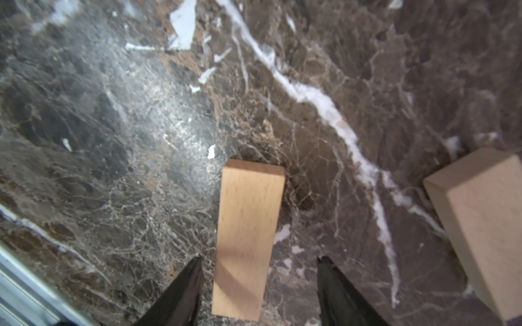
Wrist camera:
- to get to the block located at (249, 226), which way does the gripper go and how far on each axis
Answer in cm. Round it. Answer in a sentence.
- To bring the fingertips to the block located at (249, 226), the gripper must move 1 cm to the left, 2 cm up and 1 cm forward.
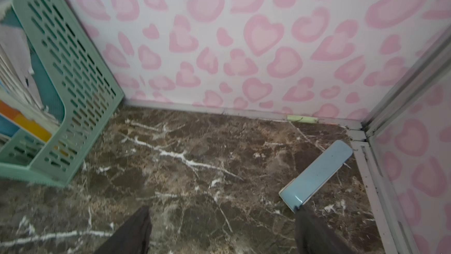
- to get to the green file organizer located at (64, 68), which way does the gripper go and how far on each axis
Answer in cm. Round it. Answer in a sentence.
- To bring the fingertips to the green file organizer, the gripper must move 32 cm to the left, 1 cm up and 28 cm forward.
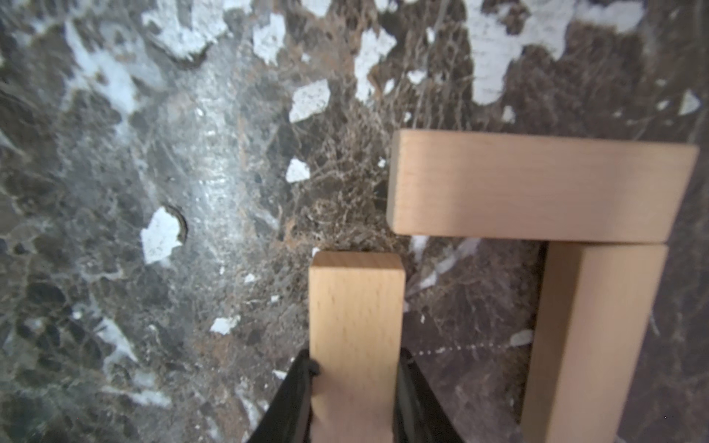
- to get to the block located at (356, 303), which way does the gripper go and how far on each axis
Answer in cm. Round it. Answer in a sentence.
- To bring the fingertips to the block located at (356, 303), the gripper must move 0 cm to the right, 3 cm up and 0 cm back.
